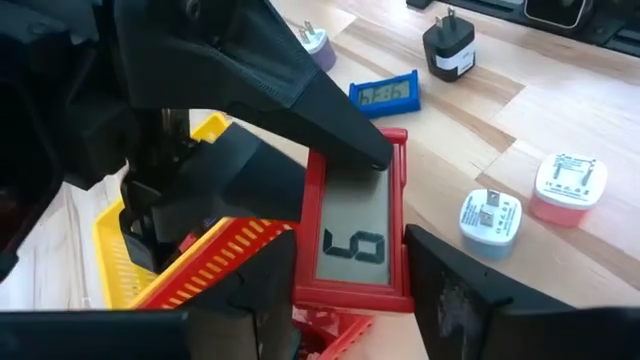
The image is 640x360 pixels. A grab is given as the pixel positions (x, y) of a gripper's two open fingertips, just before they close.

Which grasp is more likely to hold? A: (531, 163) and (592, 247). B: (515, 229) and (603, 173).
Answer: A

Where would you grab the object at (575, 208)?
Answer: [[530, 152], [599, 261]]

